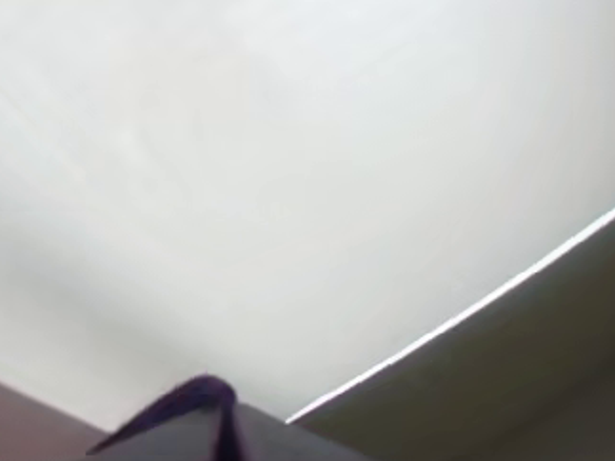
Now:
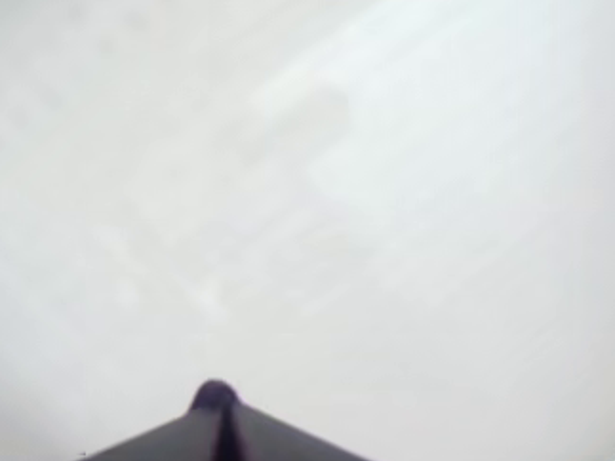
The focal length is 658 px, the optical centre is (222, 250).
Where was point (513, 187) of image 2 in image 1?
out of view
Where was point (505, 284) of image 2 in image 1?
[416, 63]
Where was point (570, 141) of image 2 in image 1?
out of view
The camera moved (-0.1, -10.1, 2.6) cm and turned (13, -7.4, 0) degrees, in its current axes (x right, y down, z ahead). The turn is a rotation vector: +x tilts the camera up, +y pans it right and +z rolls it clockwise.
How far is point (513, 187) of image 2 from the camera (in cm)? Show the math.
Match in image 1: out of view, so can't triangulate
Depth ~ 68.9 cm
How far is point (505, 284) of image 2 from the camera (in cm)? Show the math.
Match in image 1: (416, 63)
Lens distortion: too large to triangulate
Depth ~ 76.6 cm
